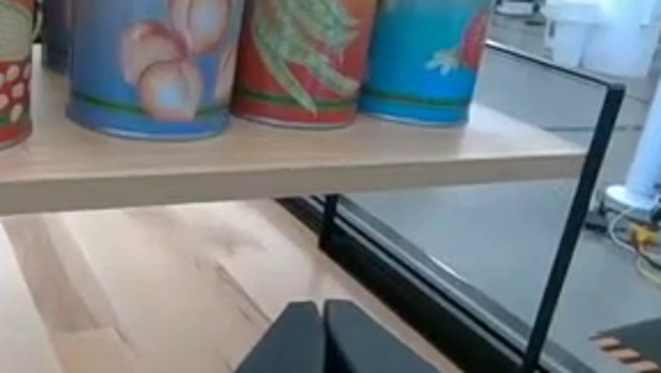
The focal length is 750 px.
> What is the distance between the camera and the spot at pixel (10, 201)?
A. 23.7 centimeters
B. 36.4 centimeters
A.
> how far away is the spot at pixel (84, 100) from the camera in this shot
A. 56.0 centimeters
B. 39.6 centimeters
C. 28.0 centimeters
C.
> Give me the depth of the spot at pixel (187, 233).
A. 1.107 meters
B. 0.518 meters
B.
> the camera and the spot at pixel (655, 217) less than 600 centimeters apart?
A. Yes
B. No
A.
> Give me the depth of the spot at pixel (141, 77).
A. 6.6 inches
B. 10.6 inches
B.
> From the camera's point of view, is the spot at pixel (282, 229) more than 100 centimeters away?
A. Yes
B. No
B.
